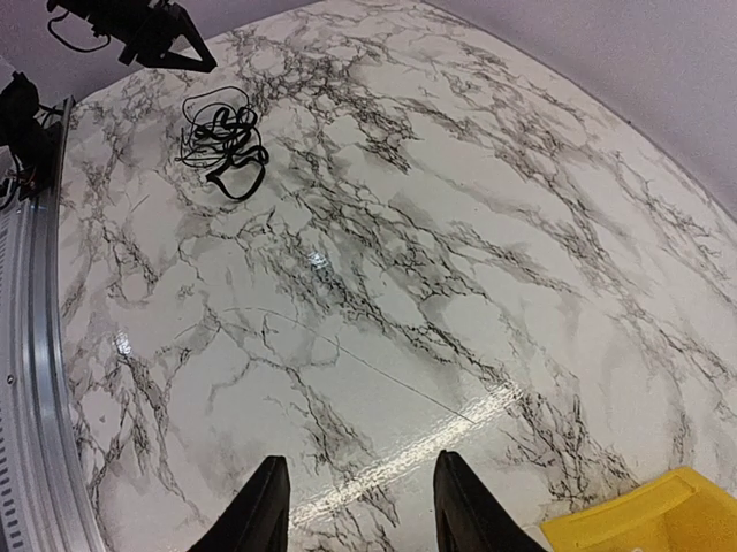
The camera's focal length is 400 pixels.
which way to nudge the arm for the yellow bin at pixel (645, 518), left or right
Use a full sentence.
Answer:
Horizontally, the yellow bin at pixel (645, 518) is offset from the gripper to the right.
Depth reading at the yellow bin at pixel (645, 518)? No need to be exact. Use a full sentence.
Answer:
From the lens, the yellow bin at pixel (645, 518) is about 162 mm away.
Based on the wrist camera, what up or down move of the end effector aligns it with the yellow bin at pixel (645, 518)? No need to be exact. Use a full sentence.
Answer:
The tool-frame vertical offset from the gripper line to the yellow bin at pixel (645, 518) comes out to 115 mm down.
